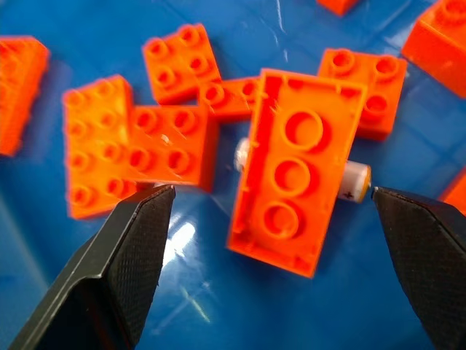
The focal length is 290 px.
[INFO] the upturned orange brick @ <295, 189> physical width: 3.2 cm
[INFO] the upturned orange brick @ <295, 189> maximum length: 6.6 cm
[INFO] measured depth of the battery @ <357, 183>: 10.3 cm
